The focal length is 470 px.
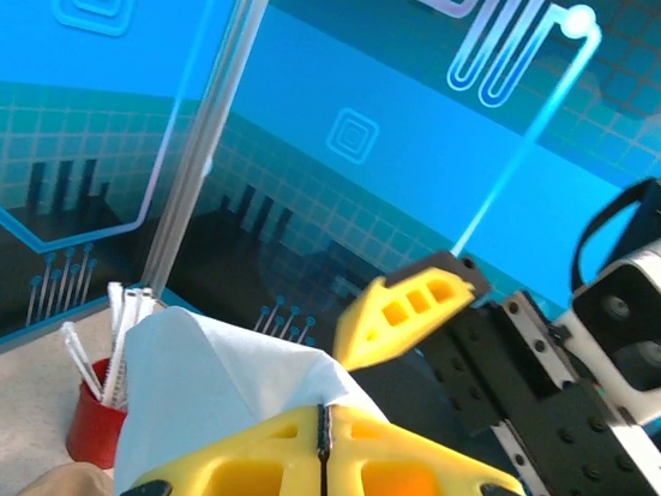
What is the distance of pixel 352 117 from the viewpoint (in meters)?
0.779

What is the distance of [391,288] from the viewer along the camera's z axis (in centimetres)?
19.4

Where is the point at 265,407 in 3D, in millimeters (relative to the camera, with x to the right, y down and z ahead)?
(-16, 40, 116)

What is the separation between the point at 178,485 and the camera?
60 mm

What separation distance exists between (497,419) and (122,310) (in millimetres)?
528

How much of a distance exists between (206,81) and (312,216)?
30.3 centimetres

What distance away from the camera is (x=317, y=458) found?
68mm

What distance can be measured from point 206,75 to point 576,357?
77.6 centimetres

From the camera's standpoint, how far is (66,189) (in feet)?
2.231

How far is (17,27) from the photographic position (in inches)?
19.67

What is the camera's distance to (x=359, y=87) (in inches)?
30.03

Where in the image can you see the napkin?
(210, 380)

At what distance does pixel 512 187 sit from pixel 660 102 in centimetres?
20.7

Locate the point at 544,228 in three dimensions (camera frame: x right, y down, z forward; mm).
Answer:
(322, -29, 711)

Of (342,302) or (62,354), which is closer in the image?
(62,354)

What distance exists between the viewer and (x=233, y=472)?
0.224 ft

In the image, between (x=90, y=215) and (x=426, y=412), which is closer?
(x=90, y=215)

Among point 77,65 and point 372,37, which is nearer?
point 77,65
